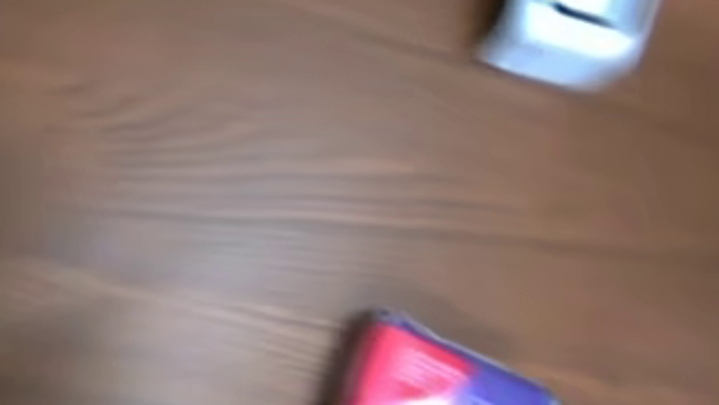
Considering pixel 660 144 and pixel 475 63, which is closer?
pixel 475 63

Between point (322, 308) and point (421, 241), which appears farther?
point (421, 241)

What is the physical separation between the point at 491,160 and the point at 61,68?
316mm

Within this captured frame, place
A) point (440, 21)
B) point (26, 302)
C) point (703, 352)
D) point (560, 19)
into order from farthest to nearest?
point (703, 352), point (440, 21), point (560, 19), point (26, 302)

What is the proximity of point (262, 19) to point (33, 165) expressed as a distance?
0.19m

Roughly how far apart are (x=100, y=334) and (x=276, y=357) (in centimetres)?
11.5

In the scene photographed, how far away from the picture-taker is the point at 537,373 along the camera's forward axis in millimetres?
566

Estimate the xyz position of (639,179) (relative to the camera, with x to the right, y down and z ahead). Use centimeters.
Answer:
(21.9, -1.8, 62.5)

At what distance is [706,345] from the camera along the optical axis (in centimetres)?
62.5

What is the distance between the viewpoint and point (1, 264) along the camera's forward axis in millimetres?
439

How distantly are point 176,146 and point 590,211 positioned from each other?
32.2cm

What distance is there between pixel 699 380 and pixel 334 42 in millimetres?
386

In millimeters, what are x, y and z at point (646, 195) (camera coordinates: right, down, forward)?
(225, -6, 626)

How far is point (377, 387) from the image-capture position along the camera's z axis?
45.5 cm

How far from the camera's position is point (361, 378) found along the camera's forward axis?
45.7 cm

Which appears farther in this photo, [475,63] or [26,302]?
[475,63]

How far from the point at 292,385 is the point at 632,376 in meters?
0.27

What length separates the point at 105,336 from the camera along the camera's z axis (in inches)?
17.96

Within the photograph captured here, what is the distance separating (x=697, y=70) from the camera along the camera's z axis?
664 mm

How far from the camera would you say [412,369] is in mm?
465

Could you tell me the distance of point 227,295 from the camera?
0.49 m

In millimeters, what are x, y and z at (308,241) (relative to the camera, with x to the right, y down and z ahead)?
(-36, 27, 515)

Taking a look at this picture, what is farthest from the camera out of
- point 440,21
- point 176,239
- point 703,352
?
point 703,352
